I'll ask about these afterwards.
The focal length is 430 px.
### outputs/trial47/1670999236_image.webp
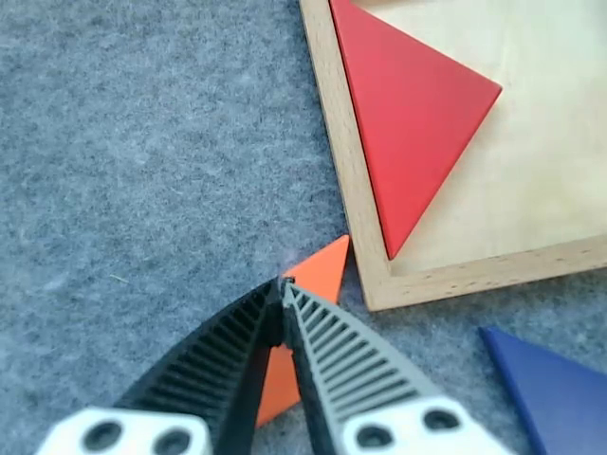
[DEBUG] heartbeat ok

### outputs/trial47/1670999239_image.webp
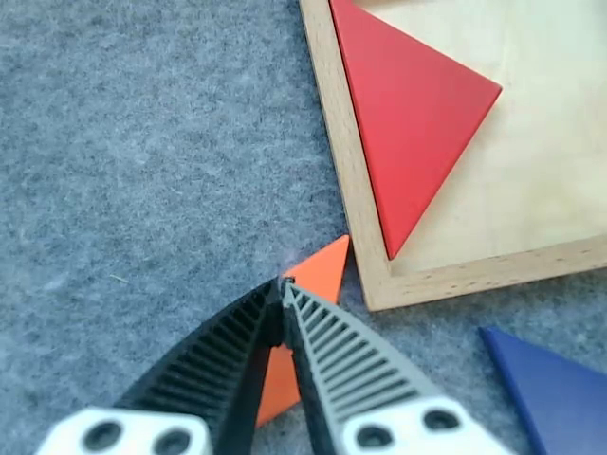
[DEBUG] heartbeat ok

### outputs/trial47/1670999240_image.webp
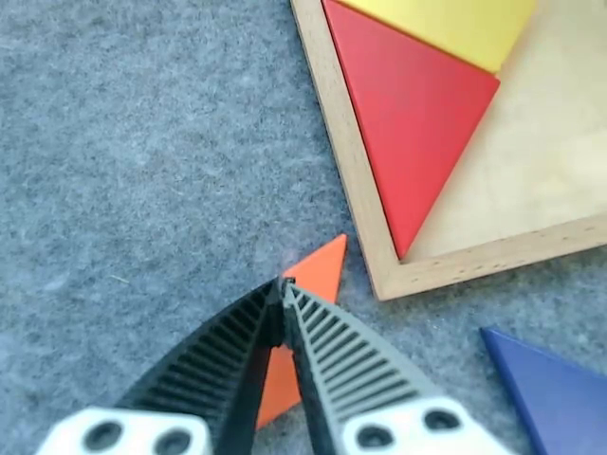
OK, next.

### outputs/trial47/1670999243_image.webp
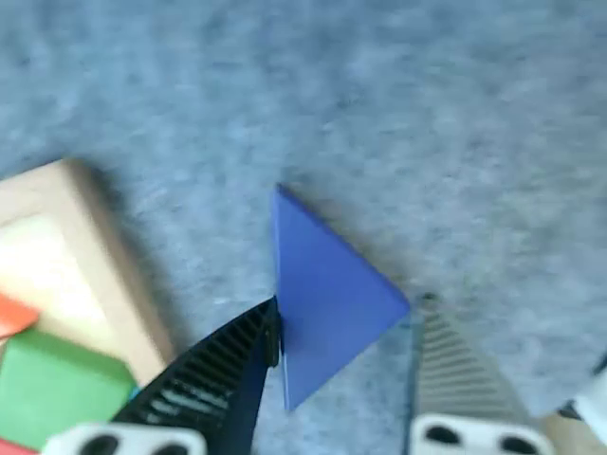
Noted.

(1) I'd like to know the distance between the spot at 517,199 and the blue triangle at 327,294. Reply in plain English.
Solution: distance from the spot at 517,199 to the blue triangle at 327,294 is roughly 0.052 m
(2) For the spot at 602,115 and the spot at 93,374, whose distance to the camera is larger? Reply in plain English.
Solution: Between the spot at 602,115 and the spot at 93,374, the one lying at greater depth is the spot at 93,374.
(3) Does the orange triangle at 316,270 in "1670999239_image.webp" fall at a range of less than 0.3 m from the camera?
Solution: Yes.
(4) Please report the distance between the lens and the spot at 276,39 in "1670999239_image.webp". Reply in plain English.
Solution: The distance from the camera to the spot at 276,39 in "1670999239_image.webp" is 0.159 m.
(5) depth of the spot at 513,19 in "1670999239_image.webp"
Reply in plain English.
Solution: Relative to the camera, the spot at 513,19 in "1670999239_image.webp" sits at a depth of 0.153 m.
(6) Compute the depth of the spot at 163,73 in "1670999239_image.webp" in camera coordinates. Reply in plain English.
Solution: The distance from the camera to the spot at 163,73 in "1670999239_image.webp" is 0.159 m.
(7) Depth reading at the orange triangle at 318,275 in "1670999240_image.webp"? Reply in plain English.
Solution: Measured from the camera, the orange triangle at 318,275 in "1670999240_image.webp" is 0.136 m away.
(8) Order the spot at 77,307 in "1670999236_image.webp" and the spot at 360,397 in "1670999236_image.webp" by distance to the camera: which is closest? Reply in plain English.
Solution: Depth-wise, of the spot at 77,307 in "1670999236_image.webp" and the spot at 360,397 in "1670999236_image.webp", the nearer is the spot at 360,397 in "1670999236_image.webp".
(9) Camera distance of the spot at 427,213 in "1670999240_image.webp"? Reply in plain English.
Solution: The camera depth at the spot at 427,213 in "1670999240_image.webp" is 0.134 m.
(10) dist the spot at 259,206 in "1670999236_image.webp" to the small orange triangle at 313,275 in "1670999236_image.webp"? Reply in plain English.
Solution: The real-world distance between the spot at 259,206 in "1670999236_image.webp" and the small orange triangle at 313,275 in "1670999236_image.webp" is approximately 0.032 m.
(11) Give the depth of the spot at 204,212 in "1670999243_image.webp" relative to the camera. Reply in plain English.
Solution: The range from the camera to the spot at 204,212 in "1670999243_image.webp" is 0.109 m.
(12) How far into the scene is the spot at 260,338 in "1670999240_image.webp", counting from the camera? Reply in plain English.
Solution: The estimated depth of the spot at 260,338 in "1670999240_image.webp" from the camera is 0.107 m.
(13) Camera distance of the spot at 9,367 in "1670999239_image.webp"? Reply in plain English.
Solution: Along the camera's viewing axis, the spot at 9,367 in "1670999239_image.webp" is 0.141 m out.
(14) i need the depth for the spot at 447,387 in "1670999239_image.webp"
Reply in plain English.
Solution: The spot at 447,387 in "1670999239_image.webp" is at a depth of 0.134 m.
